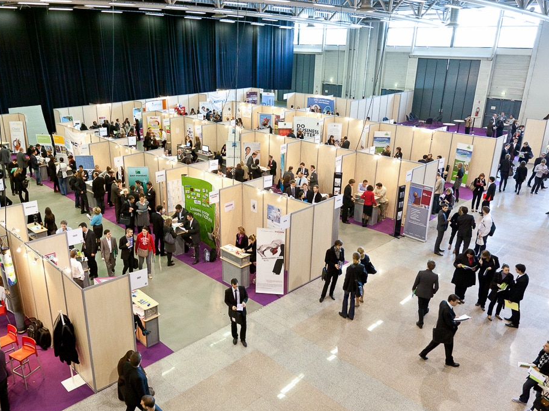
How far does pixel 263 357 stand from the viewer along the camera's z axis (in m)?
7.00

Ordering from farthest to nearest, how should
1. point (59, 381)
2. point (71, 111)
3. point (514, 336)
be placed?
point (71, 111), point (514, 336), point (59, 381)

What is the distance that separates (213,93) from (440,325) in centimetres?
2349

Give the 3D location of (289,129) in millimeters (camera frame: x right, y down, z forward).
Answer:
(589, -3360, 19542)

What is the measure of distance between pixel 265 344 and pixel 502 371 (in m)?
3.65

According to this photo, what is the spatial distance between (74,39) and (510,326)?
913 inches

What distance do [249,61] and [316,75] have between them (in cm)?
584

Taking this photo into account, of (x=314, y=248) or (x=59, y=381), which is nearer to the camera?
(x=59, y=381)

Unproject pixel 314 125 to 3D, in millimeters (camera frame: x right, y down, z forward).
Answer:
(1632, -3392, 18960)

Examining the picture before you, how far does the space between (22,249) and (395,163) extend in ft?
33.2

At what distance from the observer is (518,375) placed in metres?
6.98

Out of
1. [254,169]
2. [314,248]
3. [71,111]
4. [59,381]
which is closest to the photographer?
[59,381]

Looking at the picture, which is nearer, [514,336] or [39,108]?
[514,336]

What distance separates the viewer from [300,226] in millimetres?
8802

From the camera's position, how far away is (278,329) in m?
7.77

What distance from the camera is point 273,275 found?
873cm

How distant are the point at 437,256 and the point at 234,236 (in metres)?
4.90

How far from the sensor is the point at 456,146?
16.1m

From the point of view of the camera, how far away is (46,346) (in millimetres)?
6806

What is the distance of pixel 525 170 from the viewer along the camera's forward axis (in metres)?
15.0

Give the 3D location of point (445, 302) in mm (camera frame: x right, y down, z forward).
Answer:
(2466, 1421, 6663)

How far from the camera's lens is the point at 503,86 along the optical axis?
85.7 ft

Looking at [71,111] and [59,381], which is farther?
[71,111]
